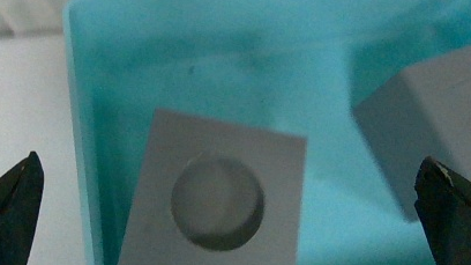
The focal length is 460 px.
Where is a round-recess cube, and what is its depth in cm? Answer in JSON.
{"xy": [161, 244], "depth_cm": 23.4}
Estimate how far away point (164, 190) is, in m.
0.24
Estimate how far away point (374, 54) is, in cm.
38.2
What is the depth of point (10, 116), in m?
0.35
